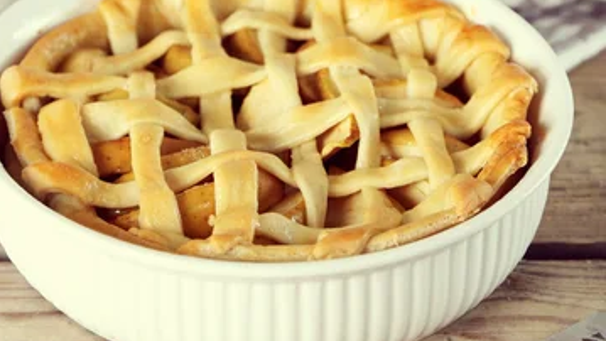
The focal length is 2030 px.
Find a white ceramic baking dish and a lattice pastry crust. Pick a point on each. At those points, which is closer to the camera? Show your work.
White ceramic baking dish: pixel (259, 289), depth ≈ 79.7 cm
Lattice pastry crust: pixel (269, 115), depth ≈ 92.2 cm
Compare the depths: 79.7 < 92.2
Closer: white ceramic baking dish
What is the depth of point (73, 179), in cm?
84.7
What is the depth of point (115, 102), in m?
0.908
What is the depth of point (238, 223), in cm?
82.6
